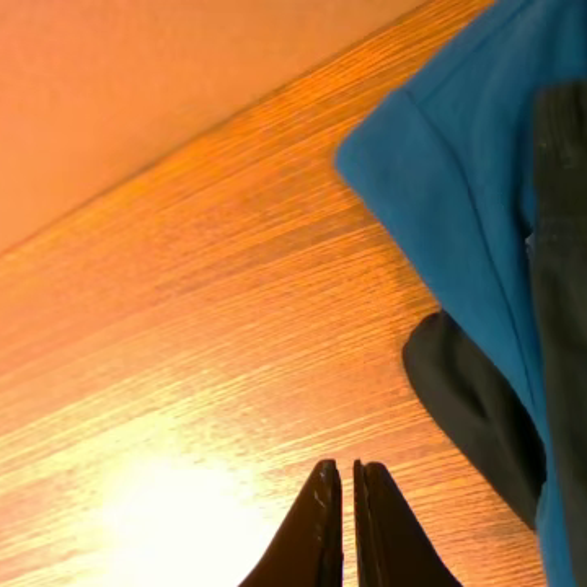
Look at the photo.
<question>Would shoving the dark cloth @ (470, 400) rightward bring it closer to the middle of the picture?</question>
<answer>no</answer>
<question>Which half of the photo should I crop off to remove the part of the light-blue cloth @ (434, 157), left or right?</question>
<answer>right</answer>
